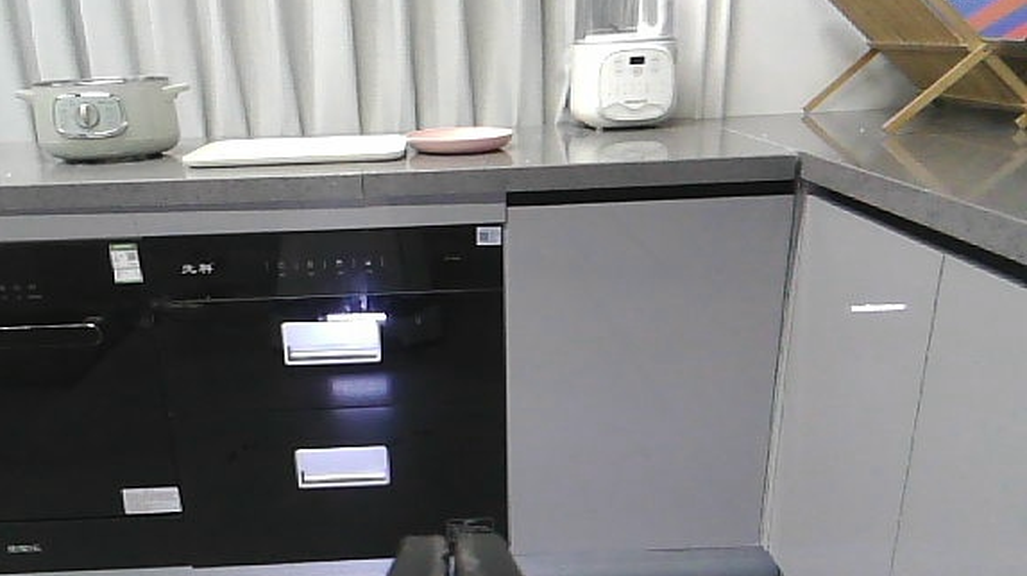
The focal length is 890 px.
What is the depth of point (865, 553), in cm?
122.7
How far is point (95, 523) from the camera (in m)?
1.620
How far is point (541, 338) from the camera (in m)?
1.500
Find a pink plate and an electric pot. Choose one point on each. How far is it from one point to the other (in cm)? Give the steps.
Pink plate: pixel (437, 140), depth ≈ 159.4 cm
Electric pot: pixel (99, 117), depth ≈ 153.2 cm
Offset in the image plane ≈ 57.8 cm
Depth offset = 159.4 - 153.2 = 6.2 cm
Total distance = √(offset in the image plane² + depth offset²) = √(57.8² + 6.2²) = 58.1 cm
